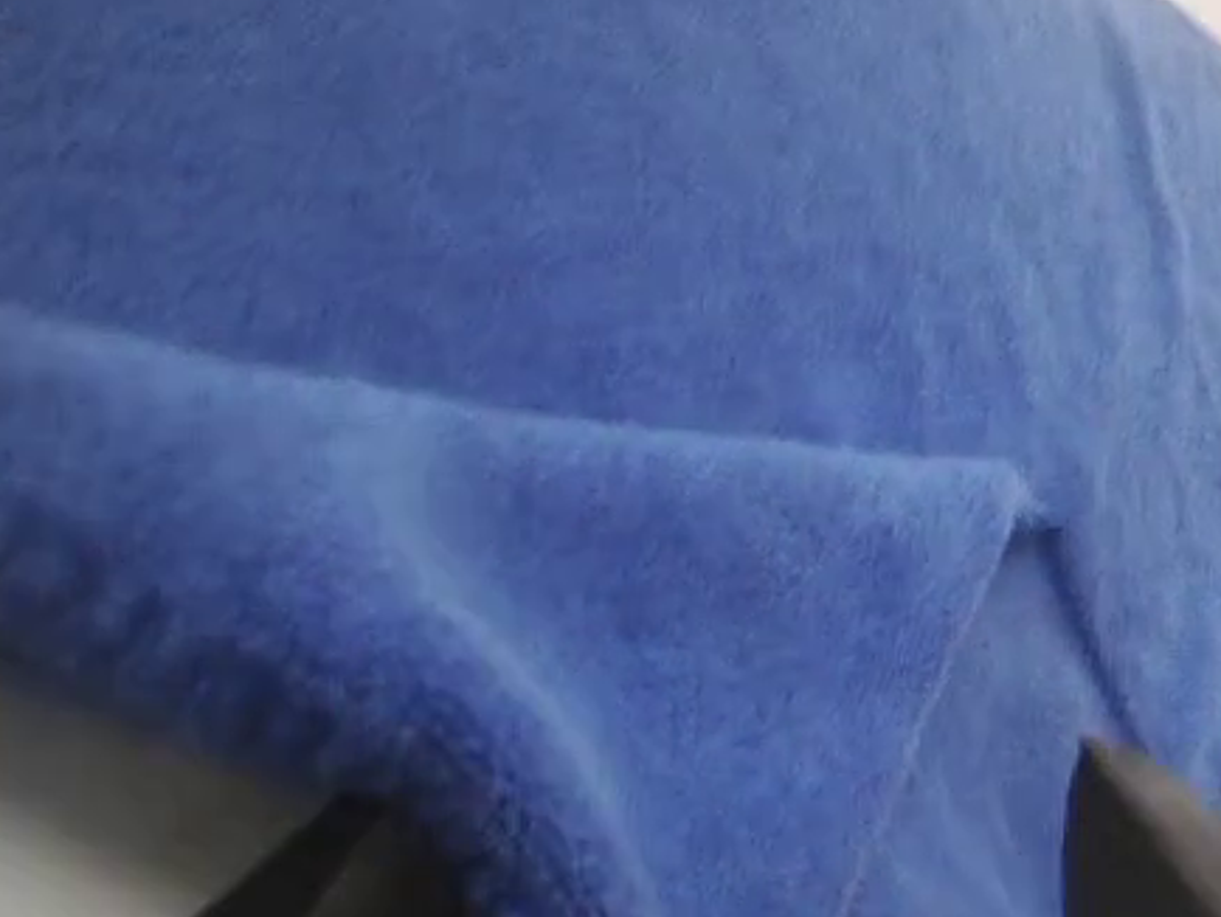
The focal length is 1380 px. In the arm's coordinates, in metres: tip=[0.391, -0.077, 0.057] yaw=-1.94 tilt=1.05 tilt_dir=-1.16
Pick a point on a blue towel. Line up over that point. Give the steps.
Blue towel: pixel (628, 369)
Where the gripper would land: (487, 855)
Gap right in the picture ≈ 0.019 m
Gap up in the picture ≈ 0.059 m
Picture right, in the arm's axes = (cos(yaw), sin(yaw)) = (cos(-1.94), sin(-1.94)) = (-0.361, -0.933)
Picture up, in the arm's axes = (-sin(yaw), cos(yaw)) = (0.933, -0.361)
Move = gap right × picture right + gap up × picture up = 0.019 × (-0.361, -0.933) + 0.059 × (0.933, -0.361) = (0.048, -0.039) m
New position = tip + move = (0.391, -0.077) + (0.048, -0.039) = (0.439, -0.116) m
Distance to move = √(0.048² + (-0.039)²) = 0.062 m
Lined up before the move (within 0.02 m)? 0.062 ≥ 0.02, so no
